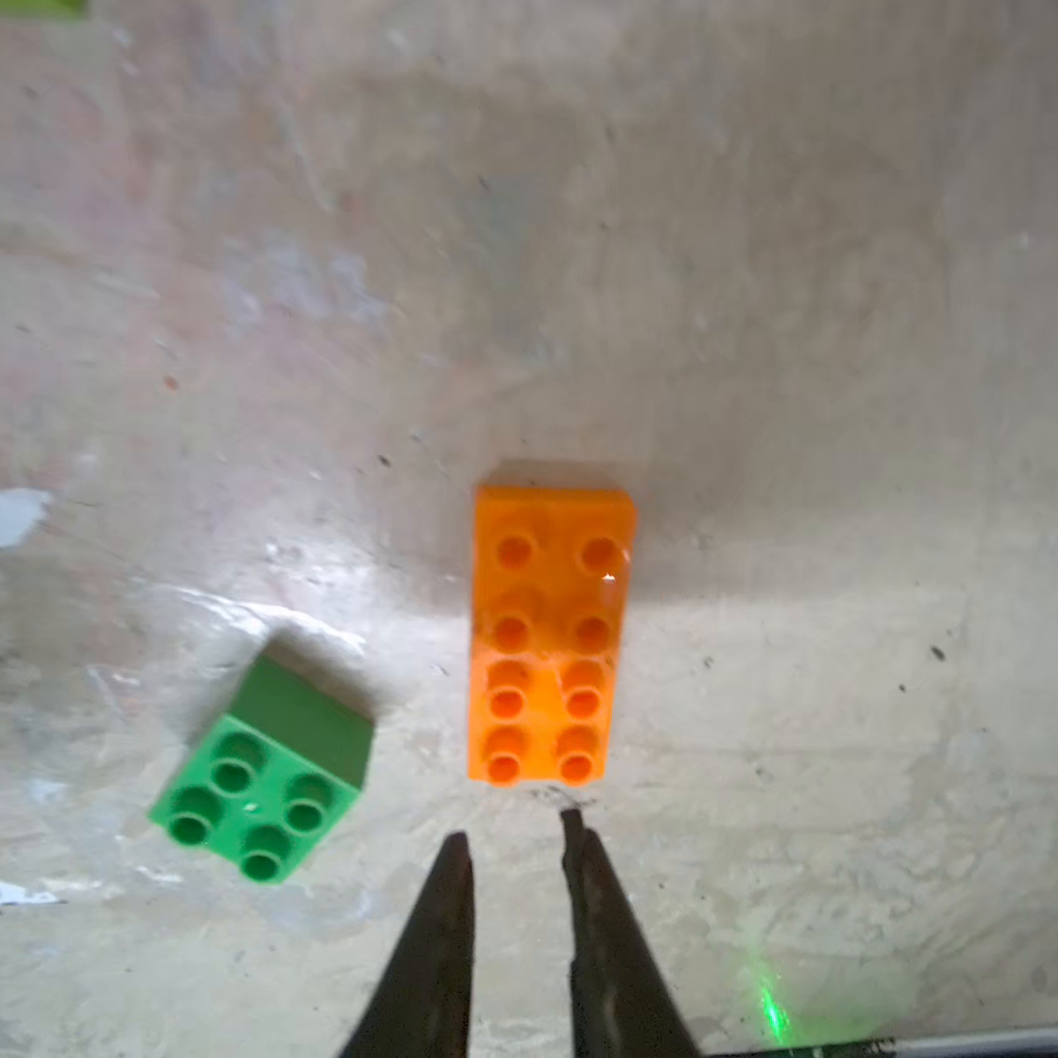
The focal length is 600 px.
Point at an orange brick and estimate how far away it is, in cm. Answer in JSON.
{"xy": [552, 538], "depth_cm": 11.6}
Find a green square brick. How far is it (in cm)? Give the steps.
Location: (264, 787)
Edges: (206, 734), (334, 824)
Apparent size = sqrt((334 - 206)**2 + (824 - 734)**2) = 156 px
True size ~ 3.0 cm
Distance = focal length * true size / apparent size = 600 * 3.0 / 156 = 11.5 cm
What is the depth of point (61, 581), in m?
0.122
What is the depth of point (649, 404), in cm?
11.7
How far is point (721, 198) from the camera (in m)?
0.105
